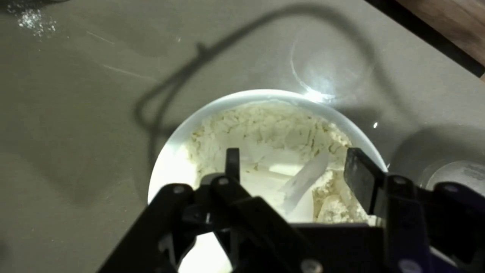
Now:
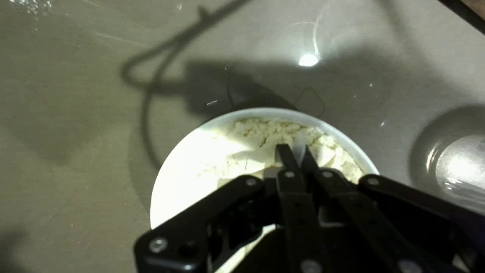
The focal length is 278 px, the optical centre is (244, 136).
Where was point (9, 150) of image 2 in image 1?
[4, 162]
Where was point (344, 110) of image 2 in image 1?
hidden
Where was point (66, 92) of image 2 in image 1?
[63, 108]
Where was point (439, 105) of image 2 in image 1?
[413, 124]
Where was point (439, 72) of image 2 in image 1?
[411, 93]
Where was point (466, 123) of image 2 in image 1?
[440, 142]
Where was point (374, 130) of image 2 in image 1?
hidden
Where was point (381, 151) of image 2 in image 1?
hidden
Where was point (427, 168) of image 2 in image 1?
hidden
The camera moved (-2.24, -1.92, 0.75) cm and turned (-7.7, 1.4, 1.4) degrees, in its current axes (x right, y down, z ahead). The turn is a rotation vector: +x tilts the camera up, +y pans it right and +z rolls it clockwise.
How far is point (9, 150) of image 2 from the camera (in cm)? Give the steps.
Same point in image 1: (4, 162)
Lens distortion: small
Corrected for the turn = (4, 162) rotated by (7.7, -1.4, -1.4) degrees = (-7, 131)
Parallax in y = 131 - 150 = -19 px
Pixels from centre = 131 - 136 = -5 px
Depth = (focal length · move down - pixels from centre · move ahead) / parallax = (278 · (-1.92) - (-5) · 0.75) / (-19) = (-533.76 - (-3.75)) / (-19) = -530.01 / (-19) = 27.9 cm
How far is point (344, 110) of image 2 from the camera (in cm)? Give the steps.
Same point in image 1: hidden, so can't triangulate
Depth ≈ 23.4 cm
